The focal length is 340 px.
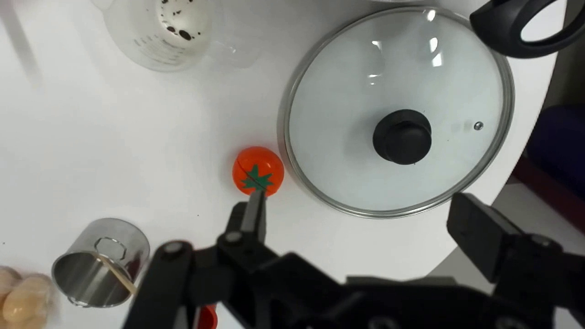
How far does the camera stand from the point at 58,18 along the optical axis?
337 mm

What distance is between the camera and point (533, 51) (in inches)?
9.78

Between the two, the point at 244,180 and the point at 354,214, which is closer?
the point at 244,180

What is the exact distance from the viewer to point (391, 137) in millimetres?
349

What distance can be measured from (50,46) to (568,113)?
1.330m

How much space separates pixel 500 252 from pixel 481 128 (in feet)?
1.056

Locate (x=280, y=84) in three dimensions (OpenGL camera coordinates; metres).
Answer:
(-0.013, 0.089, -0.369)

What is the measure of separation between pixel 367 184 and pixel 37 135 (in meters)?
0.403

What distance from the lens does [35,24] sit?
1.111 ft

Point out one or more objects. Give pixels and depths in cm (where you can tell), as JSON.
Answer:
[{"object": "glass lid", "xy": [338, 119]}, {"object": "tomato", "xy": [258, 169], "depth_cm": 36.6}]

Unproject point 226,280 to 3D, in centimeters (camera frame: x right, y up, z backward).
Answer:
(-2.2, -3.9, -11.3)

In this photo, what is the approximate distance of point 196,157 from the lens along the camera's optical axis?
0.410 meters

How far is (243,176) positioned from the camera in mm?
367

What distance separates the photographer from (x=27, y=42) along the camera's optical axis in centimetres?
34.6

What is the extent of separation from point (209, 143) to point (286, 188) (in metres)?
0.112

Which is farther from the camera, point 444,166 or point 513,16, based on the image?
point 444,166

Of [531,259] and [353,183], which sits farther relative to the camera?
[353,183]

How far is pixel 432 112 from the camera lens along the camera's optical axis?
38.8cm
